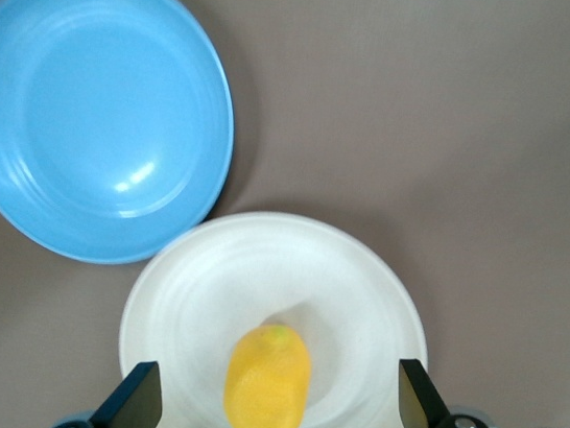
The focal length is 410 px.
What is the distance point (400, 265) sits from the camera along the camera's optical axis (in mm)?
301

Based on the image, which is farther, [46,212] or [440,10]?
[46,212]

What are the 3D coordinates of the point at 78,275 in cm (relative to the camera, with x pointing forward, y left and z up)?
(33.5, 16.7, -5.0)

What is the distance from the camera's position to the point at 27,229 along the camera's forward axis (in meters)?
0.31

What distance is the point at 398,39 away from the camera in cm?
27.7

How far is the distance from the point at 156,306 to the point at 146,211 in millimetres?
72

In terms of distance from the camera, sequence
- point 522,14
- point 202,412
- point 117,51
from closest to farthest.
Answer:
point 522,14 < point 117,51 < point 202,412

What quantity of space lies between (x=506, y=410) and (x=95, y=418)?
0.32 m

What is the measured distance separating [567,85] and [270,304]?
10.40 inches

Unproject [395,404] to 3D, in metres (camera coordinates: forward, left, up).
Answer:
(0.296, -0.083, -0.144)

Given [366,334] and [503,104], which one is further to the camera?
[366,334]

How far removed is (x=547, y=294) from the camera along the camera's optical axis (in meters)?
0.29

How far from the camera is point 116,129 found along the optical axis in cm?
30.5

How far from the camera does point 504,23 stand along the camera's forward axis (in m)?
0.27

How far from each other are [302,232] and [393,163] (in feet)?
0.27

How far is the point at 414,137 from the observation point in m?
0.29

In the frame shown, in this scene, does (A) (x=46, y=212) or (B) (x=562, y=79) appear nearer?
(B) (x=562, y=79)

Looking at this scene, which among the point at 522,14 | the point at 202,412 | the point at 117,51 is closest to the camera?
the point at 522,14

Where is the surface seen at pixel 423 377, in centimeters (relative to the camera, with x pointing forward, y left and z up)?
(12.9, -4.5, -5.4)

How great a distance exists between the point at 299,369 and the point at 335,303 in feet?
0.18

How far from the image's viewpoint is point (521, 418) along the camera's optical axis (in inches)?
12.00

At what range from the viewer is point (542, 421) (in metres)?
0.30

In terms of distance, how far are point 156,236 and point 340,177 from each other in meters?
0.14
